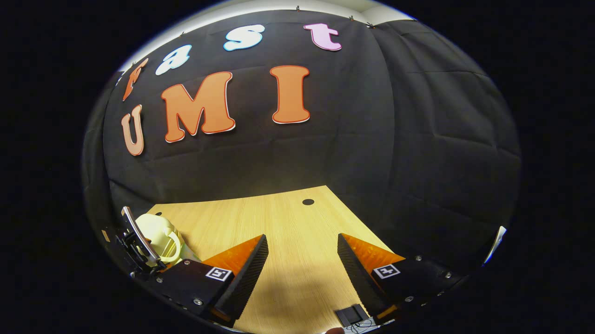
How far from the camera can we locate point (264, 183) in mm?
731

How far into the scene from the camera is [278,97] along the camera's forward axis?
0.55m

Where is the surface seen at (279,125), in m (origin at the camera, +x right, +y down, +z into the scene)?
(-0.077, -0.229, 0.614)

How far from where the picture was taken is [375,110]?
0.62 meters

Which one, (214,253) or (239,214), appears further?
(239,214)

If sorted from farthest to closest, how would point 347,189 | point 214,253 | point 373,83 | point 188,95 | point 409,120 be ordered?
point 347,189 > point 373,83 > point 409,120 > point 188,95 > point 214,253

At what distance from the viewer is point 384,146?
65.9cm

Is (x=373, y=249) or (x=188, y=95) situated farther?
(x=188, y=95)

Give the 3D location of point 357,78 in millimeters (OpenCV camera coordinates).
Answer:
(304, -539, 577)

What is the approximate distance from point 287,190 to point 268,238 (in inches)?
14.47

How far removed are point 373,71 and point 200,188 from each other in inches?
44.04

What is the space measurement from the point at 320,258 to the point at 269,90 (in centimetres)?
70.9

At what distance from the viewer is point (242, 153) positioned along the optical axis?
0.63m

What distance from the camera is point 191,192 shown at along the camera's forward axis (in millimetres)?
650

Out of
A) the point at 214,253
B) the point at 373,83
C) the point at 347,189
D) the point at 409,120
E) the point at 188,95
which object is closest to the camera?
the point at 214,253

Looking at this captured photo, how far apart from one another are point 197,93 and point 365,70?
80.9 centimetres

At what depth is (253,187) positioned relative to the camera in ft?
2.39

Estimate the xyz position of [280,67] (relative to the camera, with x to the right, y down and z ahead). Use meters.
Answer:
(-0.072, -0.502, 0.488)

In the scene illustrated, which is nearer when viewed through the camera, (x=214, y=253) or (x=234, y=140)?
(x=214, y=253)

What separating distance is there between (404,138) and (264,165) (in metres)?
0.69

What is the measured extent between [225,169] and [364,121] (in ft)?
2.46

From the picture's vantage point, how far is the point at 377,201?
2.634 ft

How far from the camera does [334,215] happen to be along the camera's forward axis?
0.56m
